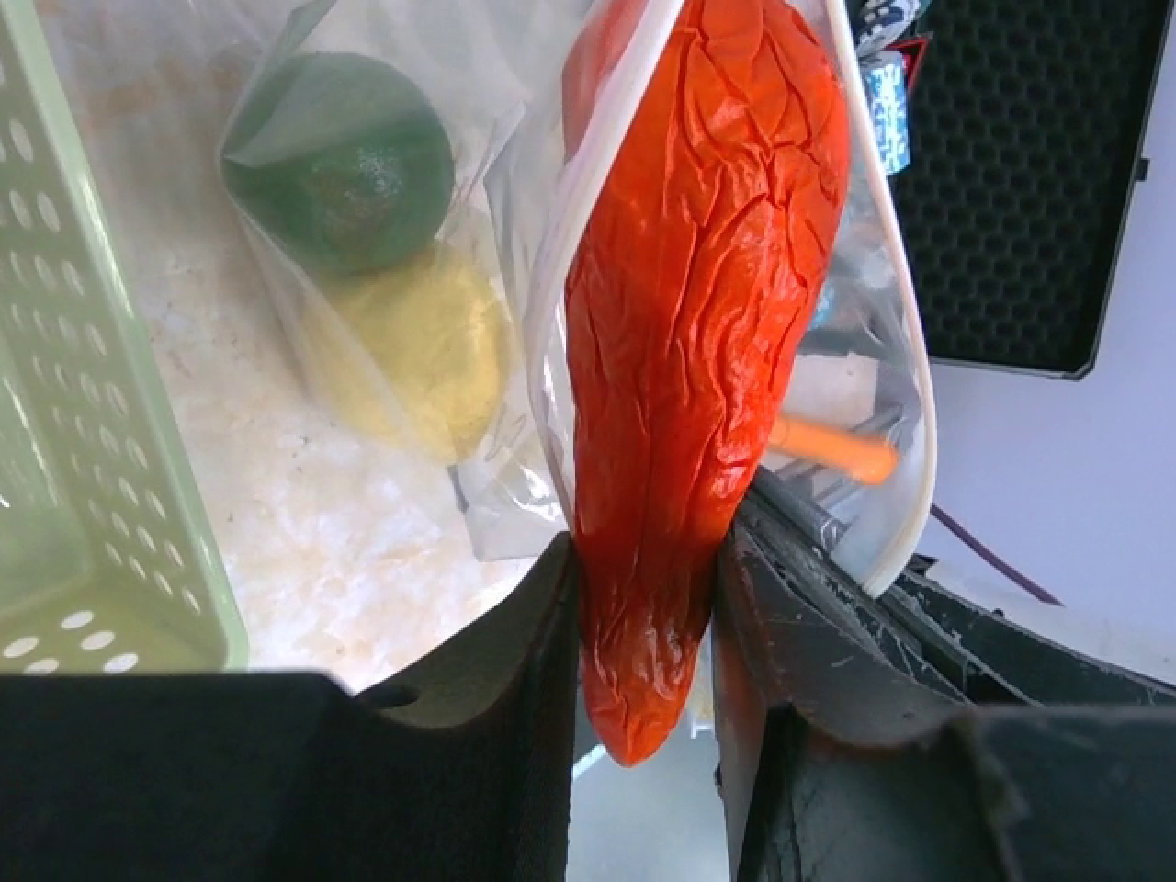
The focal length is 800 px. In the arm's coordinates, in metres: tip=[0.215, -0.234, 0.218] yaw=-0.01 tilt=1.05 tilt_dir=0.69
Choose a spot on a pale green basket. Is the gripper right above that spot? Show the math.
Pale green basket: at (41, 568)
Going straight down, the gripper lands at: (170, 398)
Gap right in the picture ~ -0.046 m
Gap up in the picture ~ -0.046 m
Picture right, in the arm's axes = (cos(yaw), sin(yaw)) = (cos(-0.01), sin(-0.01)) = (1.000, -0.010)
Picture up, in the arm's axes = (-sin(yaw), cos(yaw)) = (0.010, 1.000)
Move = gap right * picture right + gap up * picture up = -0.046 * (1.000, -0.010) + (-0.046) * (0.010, 1.000) = (-0.046, -0.046) m
Target = tip + move = (0.215, -0.234) + (-0.046, -0.046) = (0.169, -0.280) m
Distance to move = sqrt((-0.046)**2 + (-0.046)**2) = 0.065 m
Lined up (within 0.02 m)? 0.065 >= 0.02, so no
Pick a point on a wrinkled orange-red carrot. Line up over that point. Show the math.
Wrinkled orange-red carrot: at (701, 261)
Going straight down, the gripper lands at: (170, 398)
Gap right in the picture ~ -0.027 m (as if seen from straight overhead; perspective puts the point's pixel right of the landing spot)
Gap up in the picture ~ 0.054 m
Picture right, in the arm's axes = (cos(yaw), sin(yaw)) = (cos(-0.01), sin(-0.01)) = (1.000, -0.010)
Picture up, in the arm's axes = (-sin(yaw), cos(yaw)) = (0.010, 1.000)
Move = gap right * picture right + gap up * picture up = -0.027 * (1.000, -0.010) + 0.054 * (0.010, 1.000) = (-0.026, 0.054) m
Target = tip + move = (0.215, -0.234) + (-0.026, 0.054) = (0.189, -0.180) m
Distance to move = sqrt((-0.026)**2 + 0.054**2) = 0.060 m
Lined up already (within 0.02 m)? 0.060 >= 0.02, so no
